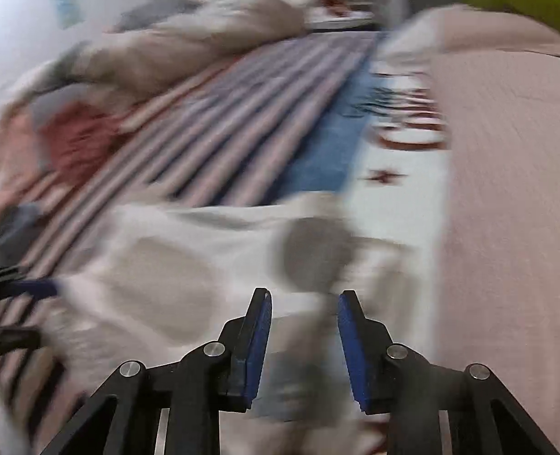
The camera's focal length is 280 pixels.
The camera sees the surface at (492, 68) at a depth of 269 millimetres.
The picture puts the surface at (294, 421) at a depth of 127 millimetres.
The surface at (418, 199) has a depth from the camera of 247 millimetres.
